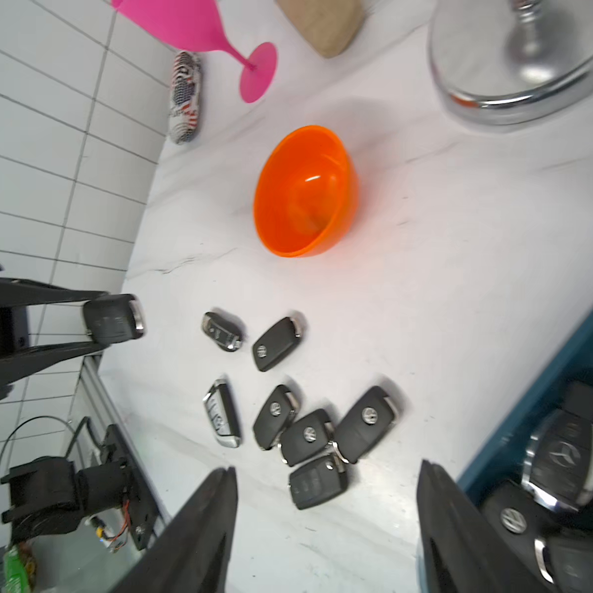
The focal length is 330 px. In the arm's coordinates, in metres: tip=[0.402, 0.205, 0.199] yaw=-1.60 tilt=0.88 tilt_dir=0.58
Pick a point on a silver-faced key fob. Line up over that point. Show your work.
Silver-faced key fob: at (219, 406)
Spot straight below the gripper: (470, 420)
Error right in the image ≈ -0.283 m
Error up in the image ≈ -0.005 m (as if seen from straight overhead; perspective puts the point's pixel above the landing spot)
Image right, in the arm's axes = (cos(yaw), sin(yaw)) = (cos(-1.60), sin(-1.60)) = (-0.029, -1.000)
Image up, in the arm's axes = (-sin(yaw), cos(yaw)) = (1.000, -0.029)
Move = error right × image right + error up × image up = -0.283 × (-0.029, -1.000) + (-0.005) × (1.000, -0.029) = (0.003, 0.283) m
Goal = tip + move = (0.402, 0.205) + (0.003, 0.283) = (0.405, 0.488) m
Distance to move = √(0.003² + 0.283²) = 0.283 m
Already lined up (within 0.02 m)? 0.283 ≥ 0.02, so no
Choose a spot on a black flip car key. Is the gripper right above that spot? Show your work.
Black flip car key: at (278, 340)
Spot straight below the gripper: (470, 420)
Error right in the image ≈ -0.182 m
Error up in the image ≈ 0.063 m
Image right, in the arm's axes = (cos(yaw), sin(yaw)) = (cos(-1.60), sin(-1.60)) = (-0.029, -1.000)
Image up, in the arm's axes = (-sin(yaw), cos(yaw)) = (1.000, -0.029)
Move = error right × image right + error up × image up = -0.182 × (-0.029, -1.000) + 0.063 × (1.000, -0.029) = (0.068, 0.180) m
Goal = tip + move = (0.402, 0.205) + (0.068, 0.180) = (0.470, 0.385) m
Distance to move = √(0.068² + 0.180²) = 0.192 m
Lined up (within 0.02 m)? 0.192 ≥ 0.02, so no
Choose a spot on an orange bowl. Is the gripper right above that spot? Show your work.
Orange bowl: at (305, 196)
Spot straight below the gripper: (470, 420)
Error right in the image ≈ -0.138 m
Error up in the image ≈ 0.197 m
Image right, in the arm's axes = (cos(yaw), sin(yaw)) = (cos(-1.60), sin(-1.60)) = (-0.029, -1.000)
Image up, in the arm's axes = (-sin(yaw), cos(yaw)) = (1.000, -0.029)
Move = error right × image right + error up × image up = -0.138 × (-0.029, -1.000) + 0.197 × (1.000, -0.029) = (0.201, 0.132) m
Goal = tip + move = (0.402, 0.205) + (0.201, 0.132) = (0.603, 0.337) m
Distance to move = √(0.201² + 0.132²) = 0.240 m
Lined up (within 0.02 m)? 0.240 ≥ 0.02, so no
